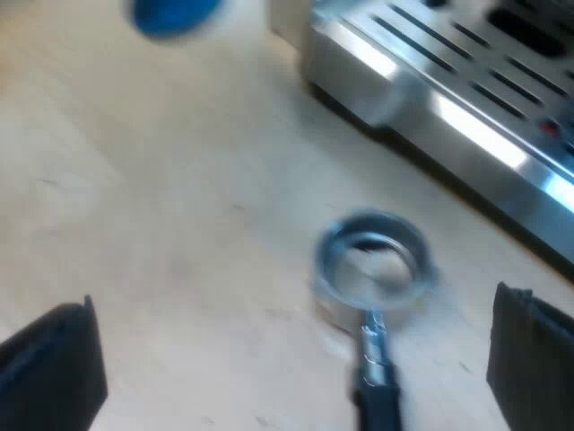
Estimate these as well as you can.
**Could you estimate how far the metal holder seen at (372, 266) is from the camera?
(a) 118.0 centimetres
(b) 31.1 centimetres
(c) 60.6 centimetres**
(b) 31.1 centimetres

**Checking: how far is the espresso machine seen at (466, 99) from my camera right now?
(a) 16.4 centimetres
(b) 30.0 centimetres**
(b) 30.0 centimetres

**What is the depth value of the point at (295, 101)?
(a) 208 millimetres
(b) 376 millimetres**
(b) 376 millimetres

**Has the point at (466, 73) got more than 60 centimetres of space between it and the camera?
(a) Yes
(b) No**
(b) No

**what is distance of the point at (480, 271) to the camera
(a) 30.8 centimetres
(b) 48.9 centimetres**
(a) 30.8 centimetres

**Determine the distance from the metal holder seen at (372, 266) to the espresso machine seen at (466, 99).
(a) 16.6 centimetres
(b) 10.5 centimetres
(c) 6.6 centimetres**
(b) 10.5 centimetres

